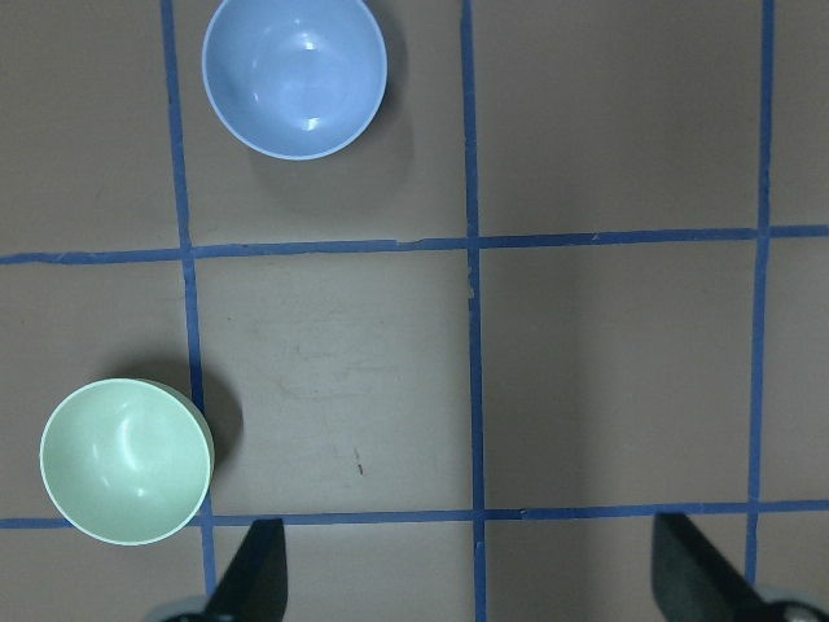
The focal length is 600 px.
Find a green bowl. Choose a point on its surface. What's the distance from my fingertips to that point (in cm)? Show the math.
Where the fingertips would meet: at (464, 528), depth ~ 16.0 cm
Green bowl: at (124, 443), depth ~ 51.9 cm
Forward = object depth - fingertip depth = 51.9 - 16.0 = 35.9 cm
Right of the fingertips ~ -26.6 cm
Down from the fingertips ~ 5.5 cm
Straight-line distance = sqrt(forward**2 + right**2 + down**2) = sqrt(35.9**2 + (-26.6)**2 + 5.5**2) = 45.0 cm
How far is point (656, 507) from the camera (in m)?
0.528
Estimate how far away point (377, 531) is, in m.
0.534
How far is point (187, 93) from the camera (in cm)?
49.2
